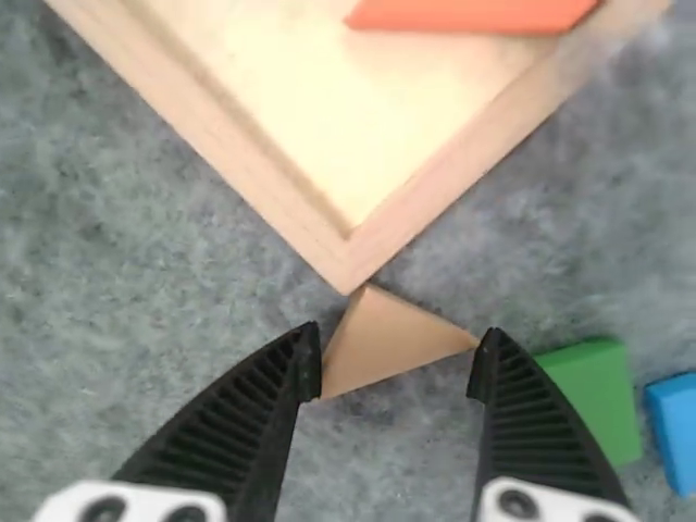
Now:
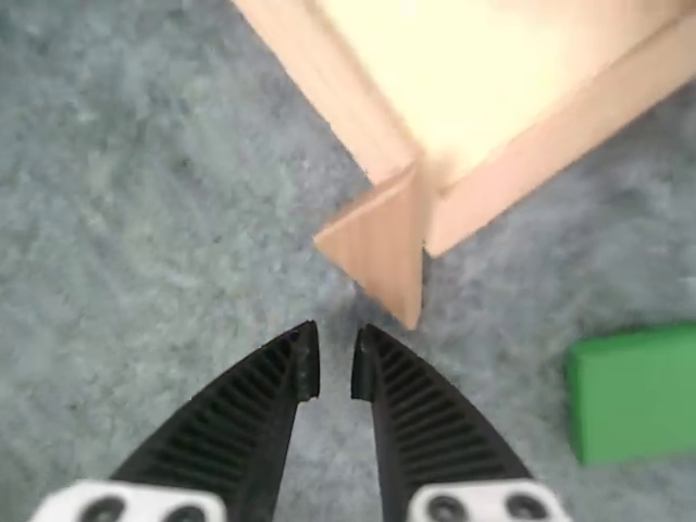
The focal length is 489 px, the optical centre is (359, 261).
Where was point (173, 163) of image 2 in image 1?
[86, 230]
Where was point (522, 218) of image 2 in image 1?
[426, 252]
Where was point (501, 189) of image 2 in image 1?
[397, 227]
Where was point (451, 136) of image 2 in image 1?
[348, 183]
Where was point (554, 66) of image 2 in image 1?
[430, 114]
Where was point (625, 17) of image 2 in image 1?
[486, 67]
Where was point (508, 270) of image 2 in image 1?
[421, 302]
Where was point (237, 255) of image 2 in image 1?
[157, 313]
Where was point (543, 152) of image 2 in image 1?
[429, 190]
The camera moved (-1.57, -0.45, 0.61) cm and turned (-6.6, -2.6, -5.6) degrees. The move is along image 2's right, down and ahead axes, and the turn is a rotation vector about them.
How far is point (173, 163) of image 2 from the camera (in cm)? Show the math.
Same point in image 1: (86, 230)
Lens distortion: small
Corrected for the turn = (86, 230) rotated by (6.6, 2.6, 5.6) degrees = (117, 149)
Parallax in x = 117 - 173 = -56 px
Pixels from centre = 117 - 359 = -242 px
Depth = (focal length * move right - pixels from centre * move ahead) / parallax = (489 * (-1.57) - (-242) * 0.61) / (-56) = (-767.73 - (-147.62)) / (-56) = -620.11 / (-56) = 11.1 cm
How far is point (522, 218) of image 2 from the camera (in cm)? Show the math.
Same point in image 1: (426, 252)
Lens distortion: small
Corrected for the turn = (426, 252) rotated by (6.6, 2.6, 5.6) degrees = (453, 203)
Parallax in x = 453 - 522 = -69 px
Pixels from centre = 453 - 359 = 94 px
Depth = (focal length * move right - pixels from centre * move ahead) / parallax = (489 * (-1.57) - 94 * 0.61) / (-69) = (-767.73 - 57.34) / (-69) = -825.07 / (-69) = 12.0 cm
